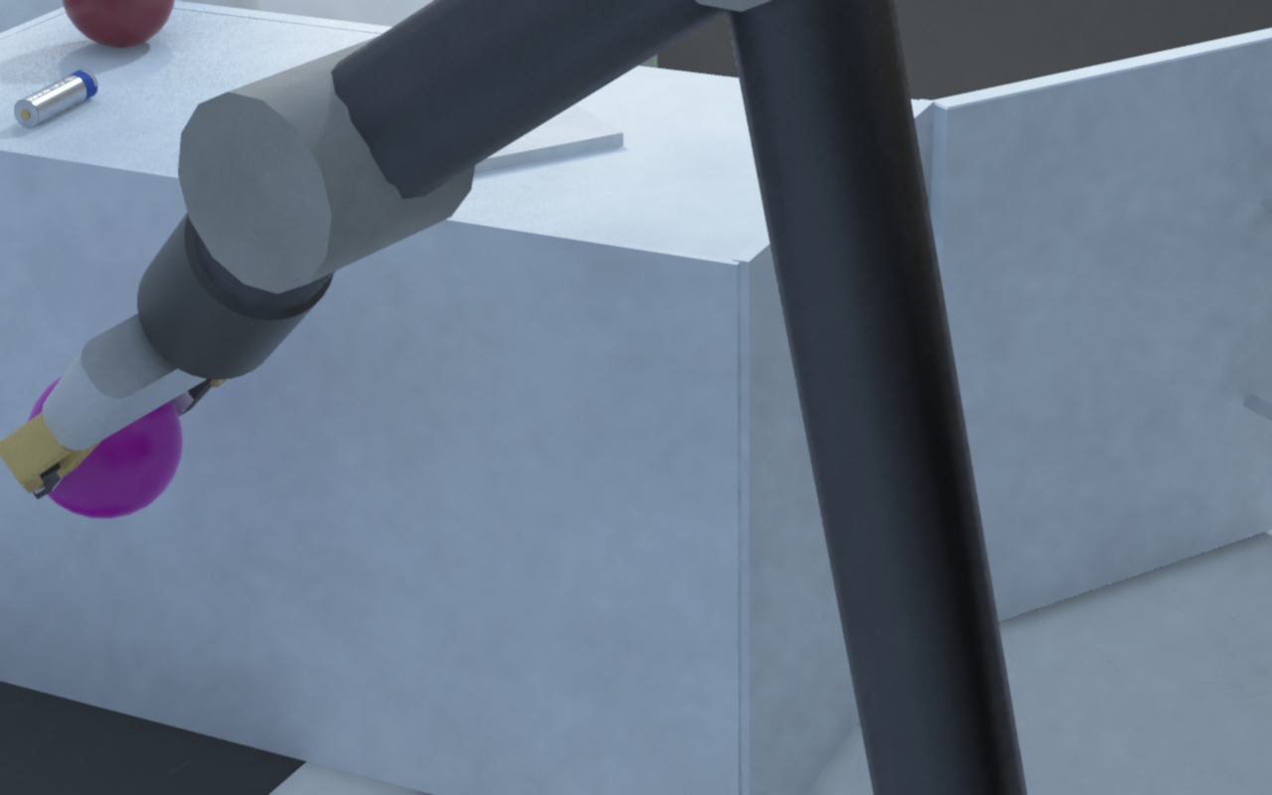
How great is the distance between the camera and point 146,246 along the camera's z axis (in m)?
1.112

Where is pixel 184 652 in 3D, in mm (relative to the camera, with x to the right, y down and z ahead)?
(-220, 124, 1202)

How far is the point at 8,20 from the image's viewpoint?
4.617m

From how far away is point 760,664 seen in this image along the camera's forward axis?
1074mm

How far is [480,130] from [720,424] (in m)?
0.262

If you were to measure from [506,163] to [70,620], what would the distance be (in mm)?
340

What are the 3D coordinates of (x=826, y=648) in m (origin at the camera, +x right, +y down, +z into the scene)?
(0.089, 0.117, 1.153)

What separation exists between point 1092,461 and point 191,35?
1.710 feet

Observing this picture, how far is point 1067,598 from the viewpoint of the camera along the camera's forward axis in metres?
1.327

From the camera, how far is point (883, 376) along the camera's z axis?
30.69 inches

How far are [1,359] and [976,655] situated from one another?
56.3 centimetres

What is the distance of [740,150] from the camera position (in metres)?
1.107

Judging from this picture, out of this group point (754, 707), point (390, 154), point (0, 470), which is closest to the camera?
point (390, 154)

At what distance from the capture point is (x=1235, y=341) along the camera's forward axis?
1314 millimetres

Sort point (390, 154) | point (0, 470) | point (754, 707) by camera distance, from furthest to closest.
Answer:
point (0, 470), point (754, 707), point (390, 154)

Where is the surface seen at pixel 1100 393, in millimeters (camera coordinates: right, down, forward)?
(240, -2, 1276)

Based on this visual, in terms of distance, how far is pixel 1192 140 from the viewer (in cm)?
124.5

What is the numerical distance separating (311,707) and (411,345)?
0.694 ft

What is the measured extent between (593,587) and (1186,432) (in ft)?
1.317

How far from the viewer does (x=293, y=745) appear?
3.919 feet

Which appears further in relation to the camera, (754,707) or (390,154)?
(754,707)

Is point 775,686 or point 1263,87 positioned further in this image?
point 1263,87
